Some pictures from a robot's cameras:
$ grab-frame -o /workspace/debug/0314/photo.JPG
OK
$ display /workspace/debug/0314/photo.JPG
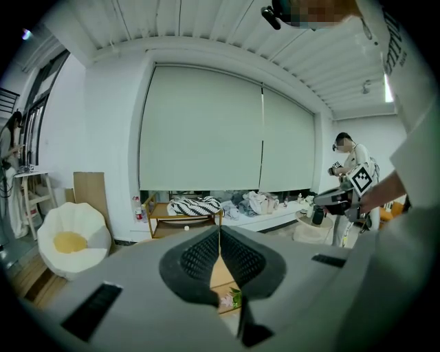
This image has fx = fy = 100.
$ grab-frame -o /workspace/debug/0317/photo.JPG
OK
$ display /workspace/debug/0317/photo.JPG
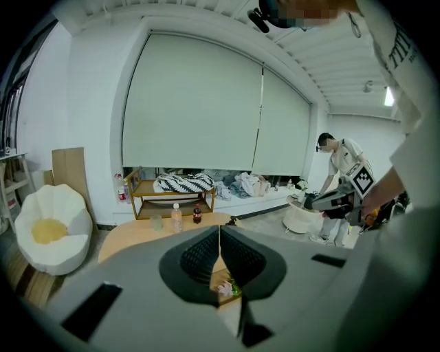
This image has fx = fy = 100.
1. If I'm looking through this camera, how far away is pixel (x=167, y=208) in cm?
90
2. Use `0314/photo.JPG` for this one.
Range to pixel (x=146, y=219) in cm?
106
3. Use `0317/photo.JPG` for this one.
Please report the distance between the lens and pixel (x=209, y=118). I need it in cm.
115
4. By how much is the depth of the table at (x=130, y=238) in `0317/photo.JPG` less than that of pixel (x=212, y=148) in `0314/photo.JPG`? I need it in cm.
86
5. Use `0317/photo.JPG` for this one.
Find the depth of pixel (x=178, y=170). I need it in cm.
129
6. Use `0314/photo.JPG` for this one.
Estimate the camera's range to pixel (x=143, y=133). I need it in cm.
107
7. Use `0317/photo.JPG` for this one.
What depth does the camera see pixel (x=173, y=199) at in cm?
108
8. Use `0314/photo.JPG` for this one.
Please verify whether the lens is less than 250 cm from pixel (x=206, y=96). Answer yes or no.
yes
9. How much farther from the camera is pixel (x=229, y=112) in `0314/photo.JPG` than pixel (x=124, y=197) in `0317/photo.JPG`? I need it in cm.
46
